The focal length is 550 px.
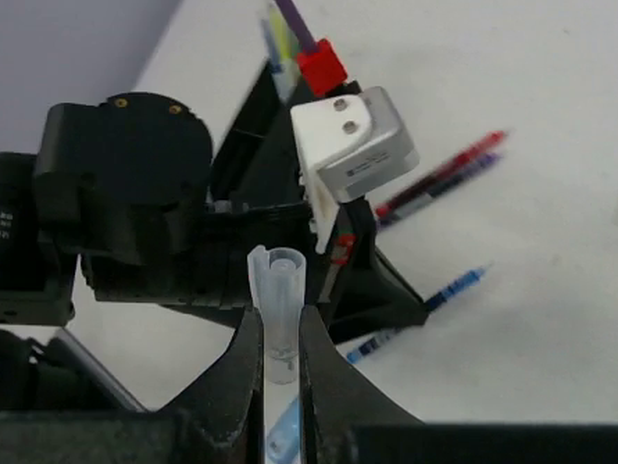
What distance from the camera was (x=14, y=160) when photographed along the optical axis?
24.4cm

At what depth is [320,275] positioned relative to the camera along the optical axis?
0.925 ft

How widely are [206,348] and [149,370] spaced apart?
77 mm

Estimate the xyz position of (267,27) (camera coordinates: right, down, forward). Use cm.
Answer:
(-3.4, -16.6, 44.2)

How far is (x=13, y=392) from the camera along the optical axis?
0.500 m

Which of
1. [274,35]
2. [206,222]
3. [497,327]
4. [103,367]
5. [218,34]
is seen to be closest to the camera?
[206,222]

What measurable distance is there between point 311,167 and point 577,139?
0.234 metres

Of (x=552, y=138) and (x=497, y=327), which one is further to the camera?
(x=552, y=138)

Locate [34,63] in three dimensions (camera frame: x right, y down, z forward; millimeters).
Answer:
(-373, -229, 727)

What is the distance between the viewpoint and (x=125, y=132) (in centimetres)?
20.7

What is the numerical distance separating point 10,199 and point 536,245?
315 mm

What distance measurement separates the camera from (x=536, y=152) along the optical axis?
0.394 m

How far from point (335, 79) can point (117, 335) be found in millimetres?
436

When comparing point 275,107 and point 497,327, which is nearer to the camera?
point 497,327

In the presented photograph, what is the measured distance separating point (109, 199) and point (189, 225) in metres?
0.040

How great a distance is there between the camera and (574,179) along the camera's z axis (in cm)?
37.2

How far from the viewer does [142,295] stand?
27.1 centimetres

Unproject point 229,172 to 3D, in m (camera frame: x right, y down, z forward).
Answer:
(-0.068, -0.050, 0.467)

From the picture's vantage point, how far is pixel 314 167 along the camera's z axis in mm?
239

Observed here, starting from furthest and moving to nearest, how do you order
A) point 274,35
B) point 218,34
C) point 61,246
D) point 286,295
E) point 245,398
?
point 218,34
point 274,35
point 61,246
point 286,295
point 245,398

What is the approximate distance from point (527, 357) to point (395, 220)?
0.145 m

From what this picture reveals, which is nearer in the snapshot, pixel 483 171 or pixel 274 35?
pixel 483 171

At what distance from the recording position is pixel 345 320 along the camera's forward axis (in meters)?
0.342
